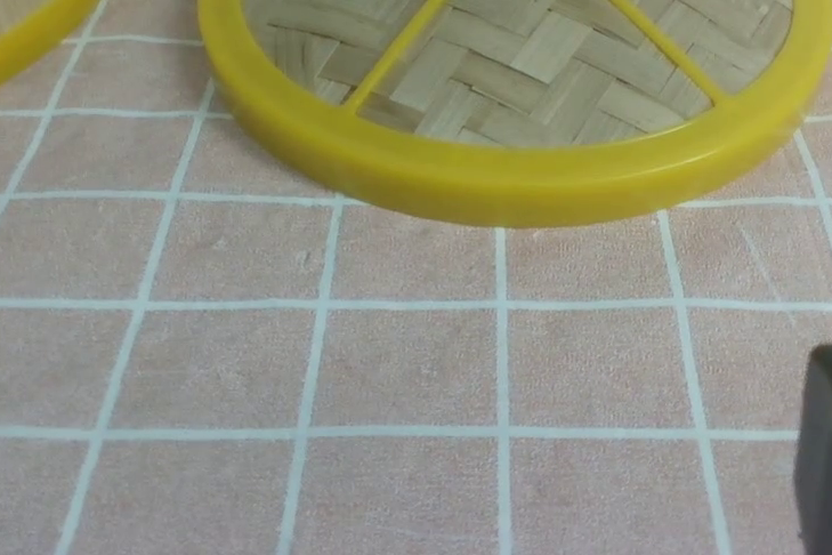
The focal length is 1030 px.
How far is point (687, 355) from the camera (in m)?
0.271
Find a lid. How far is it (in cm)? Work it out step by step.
Position in the image: (516, 29)
Edge pixels: (198, 14), (831, 46)
Apparent size = sqrt((831 - 198)^2 + (46 - 14)^2) = 634 px
Actual size: about 21.3 cm
Depth = focal length * actual size / apparent size = 1030 * 21.3 / 634 = 34.6 cm
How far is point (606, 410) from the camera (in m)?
0.259
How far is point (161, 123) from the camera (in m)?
0.337
